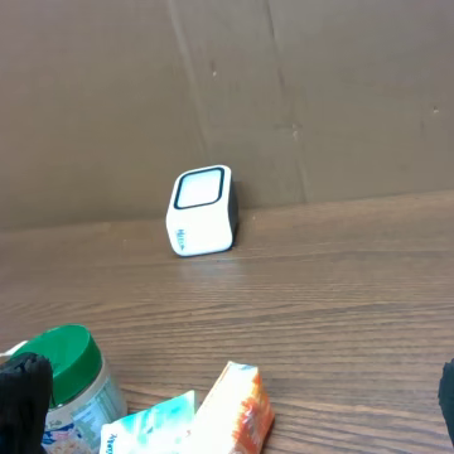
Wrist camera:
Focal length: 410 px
[request] Does dragging the teal packet at <149, 433> rightward take it away from the middle of the image?
(A) no (B) yes
[reply] (A) no
[request] With respect to the teal packet at <149, 433>, does a leftward slide of the gripper in the camera image move it toward it or away from it?
(A) toward it (B) away from it
[reply] (A) toward it
[request] Which direction in the picture, right or left, would the jar at <88, 402> travel if it were pushed directly toward the gripper?
(A) left (B) right
[reply] (B) right
[request] In the camera view, is neither 'the gripper is right of the jar at <88, 402>' nor 'the jar at <88, 402> is left of the gripper' false?
(A) no (B) yes
[reply] (B) yes
